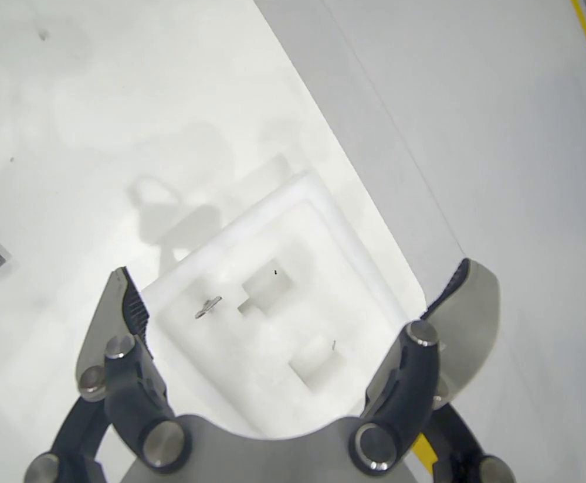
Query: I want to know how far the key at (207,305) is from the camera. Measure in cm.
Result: 23.0 centimetres
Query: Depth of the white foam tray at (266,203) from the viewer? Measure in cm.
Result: 24.6 centimetres
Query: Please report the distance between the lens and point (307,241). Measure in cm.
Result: 25.9 centimetres
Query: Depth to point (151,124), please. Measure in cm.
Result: 24.5 centimetres
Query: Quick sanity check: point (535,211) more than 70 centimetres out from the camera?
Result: yes
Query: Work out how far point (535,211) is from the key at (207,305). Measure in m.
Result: 1.860 metres
